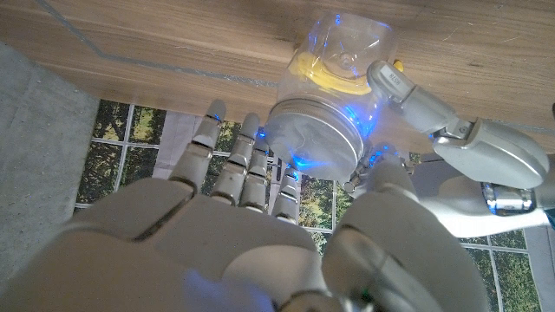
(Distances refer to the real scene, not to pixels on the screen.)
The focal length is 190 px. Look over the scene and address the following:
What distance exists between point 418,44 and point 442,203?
0.716ft

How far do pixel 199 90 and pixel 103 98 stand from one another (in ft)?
1.298

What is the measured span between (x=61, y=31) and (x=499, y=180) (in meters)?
0.639

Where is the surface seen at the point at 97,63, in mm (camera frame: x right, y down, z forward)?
(-411, -206, 436)

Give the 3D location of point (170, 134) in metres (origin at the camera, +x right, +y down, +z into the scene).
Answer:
(-0.369, -0.087, 0.649)

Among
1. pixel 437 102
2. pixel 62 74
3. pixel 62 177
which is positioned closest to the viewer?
pixel 437 102

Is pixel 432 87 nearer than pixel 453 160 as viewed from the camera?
No

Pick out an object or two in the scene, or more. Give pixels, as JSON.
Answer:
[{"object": "silver lid", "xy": [312, 139]}]

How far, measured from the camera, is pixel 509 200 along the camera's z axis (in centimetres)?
14.1

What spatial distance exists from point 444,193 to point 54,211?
0.895 metres

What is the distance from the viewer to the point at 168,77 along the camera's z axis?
17.67 inches

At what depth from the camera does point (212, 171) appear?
2.074 feet

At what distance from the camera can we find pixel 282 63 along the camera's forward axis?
1.138 feet

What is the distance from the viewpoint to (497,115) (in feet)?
1.314

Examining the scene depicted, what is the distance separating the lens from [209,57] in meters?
0.363

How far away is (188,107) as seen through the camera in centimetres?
59.7

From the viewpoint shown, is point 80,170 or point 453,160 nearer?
point 453,160

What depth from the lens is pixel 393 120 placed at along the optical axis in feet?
1.582
